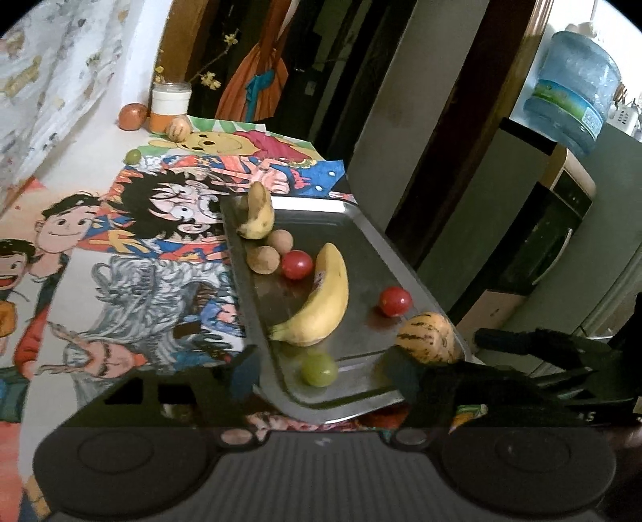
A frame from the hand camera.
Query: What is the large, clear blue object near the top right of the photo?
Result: It is a large water cooler bottle.
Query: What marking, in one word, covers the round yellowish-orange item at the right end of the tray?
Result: Stripes
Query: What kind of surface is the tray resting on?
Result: It rests on a surface covered with colourful cartoon-style pictures.
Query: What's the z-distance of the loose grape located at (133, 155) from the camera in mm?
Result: 352
